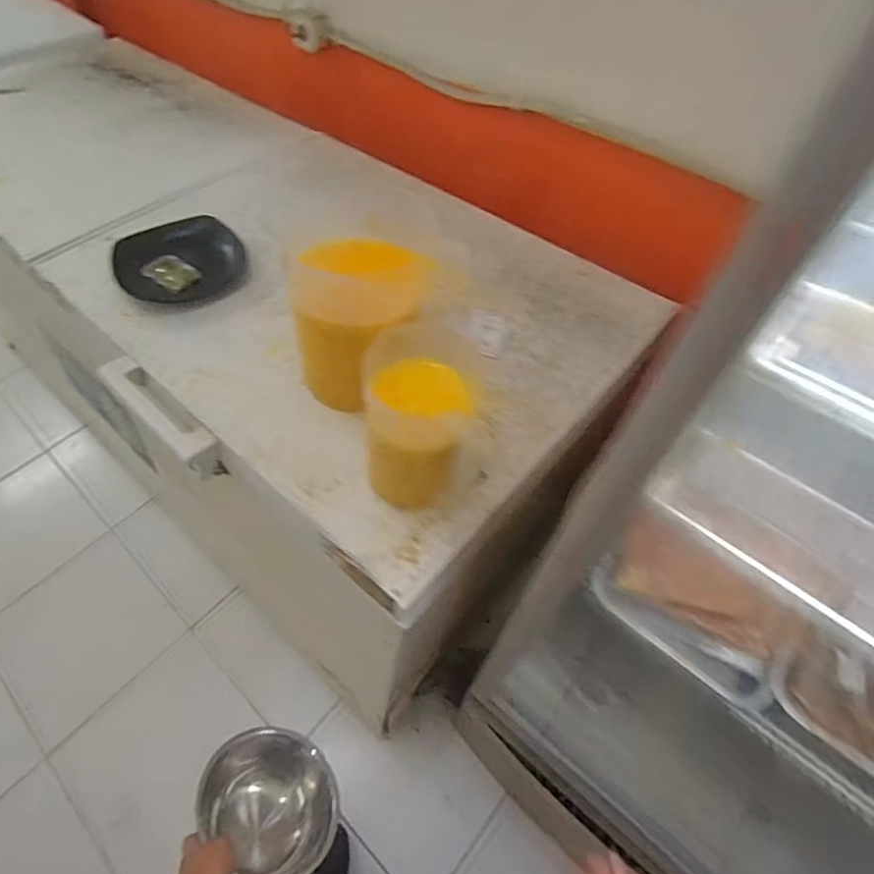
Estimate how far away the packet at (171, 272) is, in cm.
110.3
